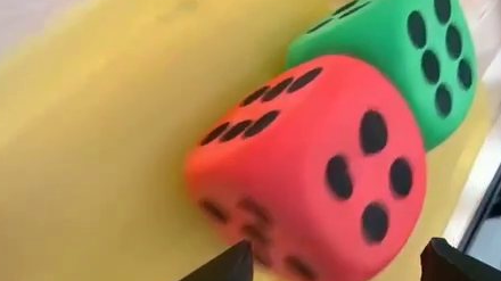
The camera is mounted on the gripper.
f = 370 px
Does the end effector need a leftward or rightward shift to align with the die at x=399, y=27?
Right.
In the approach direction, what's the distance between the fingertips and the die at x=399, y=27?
76 mm.
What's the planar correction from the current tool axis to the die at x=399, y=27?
Right 31 mm / up 67 mm.
